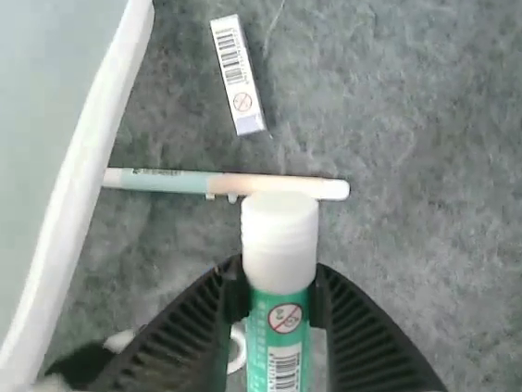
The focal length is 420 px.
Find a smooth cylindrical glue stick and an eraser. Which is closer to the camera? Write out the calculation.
Smooth cylindrical glue stick: pixel (279, 220), depth: about 11.1 cm
Eraser: pixel (233, 57), depth: about 23.4 cm
Comparison: 11.1 < 23.4
Answer: smooth cylindrical glue stick
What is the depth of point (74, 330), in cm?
26.1
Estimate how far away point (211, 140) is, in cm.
24.5
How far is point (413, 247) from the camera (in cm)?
24.6
